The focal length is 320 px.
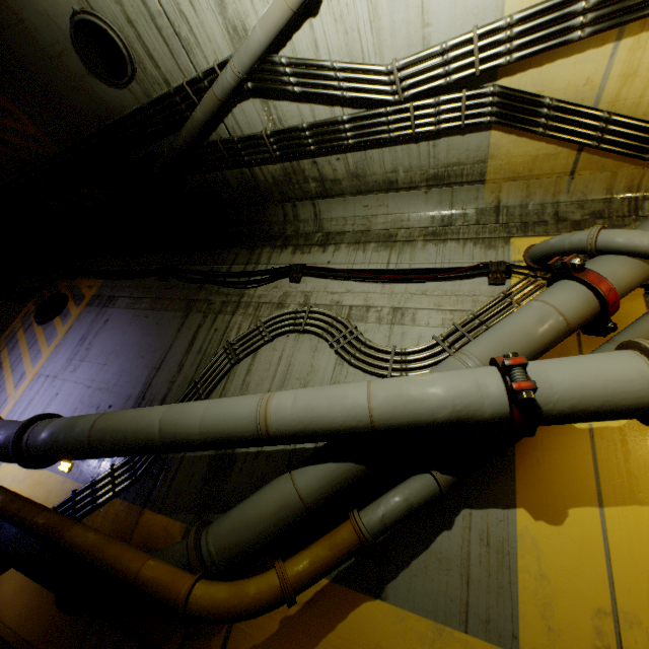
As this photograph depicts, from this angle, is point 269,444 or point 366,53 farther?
point 366,53

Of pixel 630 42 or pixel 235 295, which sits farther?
pixel 235 295

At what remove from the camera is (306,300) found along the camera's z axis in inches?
203

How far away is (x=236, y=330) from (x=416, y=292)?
2864 mm

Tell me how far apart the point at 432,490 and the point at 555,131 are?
4.33 metres

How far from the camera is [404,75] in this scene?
12.3 feet

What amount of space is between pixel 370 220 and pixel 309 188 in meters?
1.20

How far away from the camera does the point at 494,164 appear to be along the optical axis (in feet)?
14.8

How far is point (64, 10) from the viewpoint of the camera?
4.21 meters

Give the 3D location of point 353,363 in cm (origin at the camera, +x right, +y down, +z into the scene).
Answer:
(38, 51, 423)

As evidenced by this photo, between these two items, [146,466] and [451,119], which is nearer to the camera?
[451,119]

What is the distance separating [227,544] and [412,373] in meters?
2.57

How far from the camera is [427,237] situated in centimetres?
510

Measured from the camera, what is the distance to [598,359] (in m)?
2.40

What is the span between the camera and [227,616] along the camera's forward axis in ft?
7.88

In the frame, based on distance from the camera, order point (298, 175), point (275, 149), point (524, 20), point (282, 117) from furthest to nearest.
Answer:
point (298, 175) → point (275, 149) → point (282, 117) → point (524, 20)

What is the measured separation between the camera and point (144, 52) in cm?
440

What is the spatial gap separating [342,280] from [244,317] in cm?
172

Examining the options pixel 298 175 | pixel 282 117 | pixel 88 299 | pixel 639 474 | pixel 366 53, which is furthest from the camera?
pixel 88 299

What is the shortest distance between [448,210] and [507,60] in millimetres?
1981

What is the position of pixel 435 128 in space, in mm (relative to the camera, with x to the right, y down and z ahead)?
(1436, -2537, 4195)

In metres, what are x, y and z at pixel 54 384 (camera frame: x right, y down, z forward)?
(-4.93, 1.10, 5.92)

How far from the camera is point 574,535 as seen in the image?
2803mm
